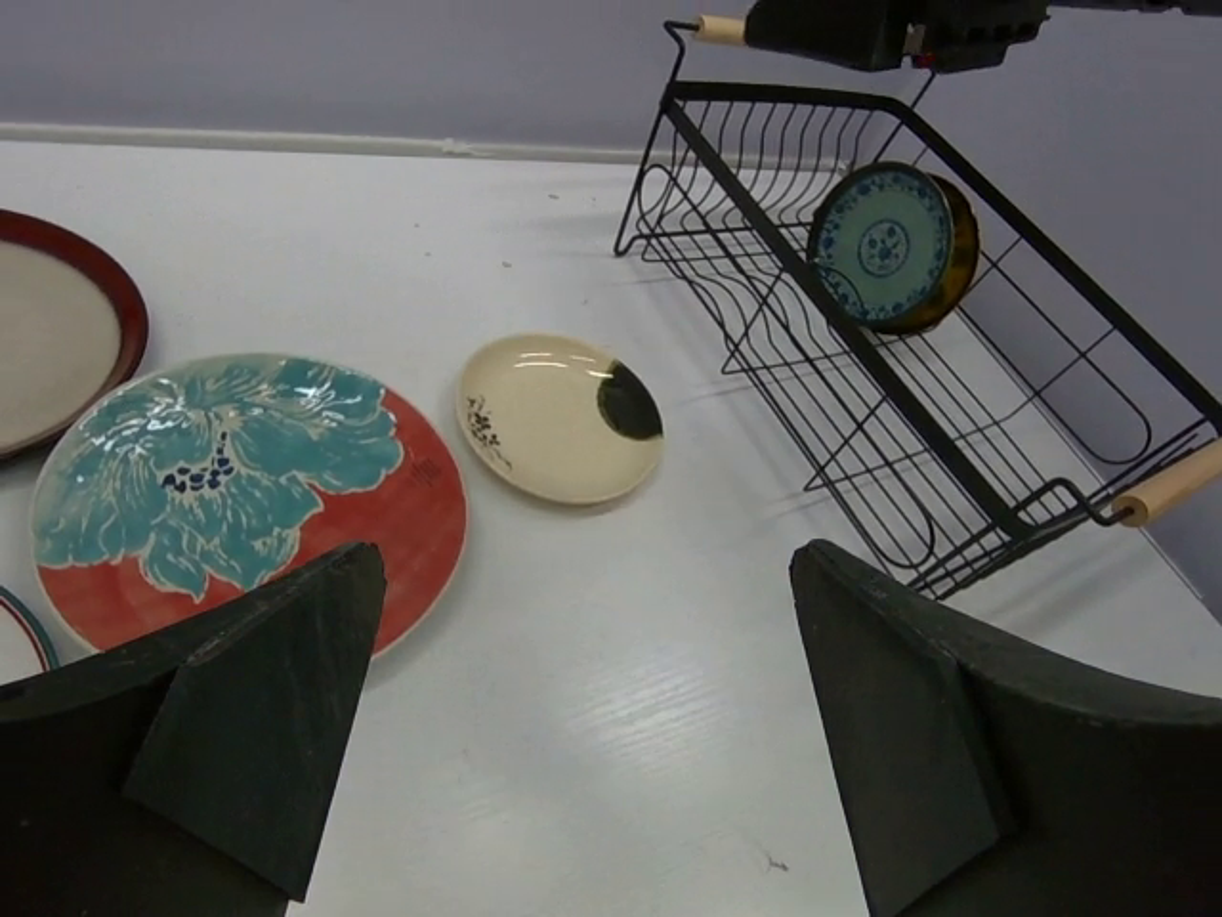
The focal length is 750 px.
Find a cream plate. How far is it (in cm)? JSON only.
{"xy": [554, 411], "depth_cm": 54.0}
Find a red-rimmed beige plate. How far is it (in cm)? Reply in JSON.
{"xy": [73, 319], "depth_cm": 44.0}
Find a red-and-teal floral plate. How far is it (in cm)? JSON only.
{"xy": [222, 469], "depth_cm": 41.8}
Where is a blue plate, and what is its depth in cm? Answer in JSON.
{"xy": [881, 239], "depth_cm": 69.6}
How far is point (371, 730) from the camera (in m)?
0.377
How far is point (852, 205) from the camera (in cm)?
71.4
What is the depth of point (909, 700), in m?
0.094
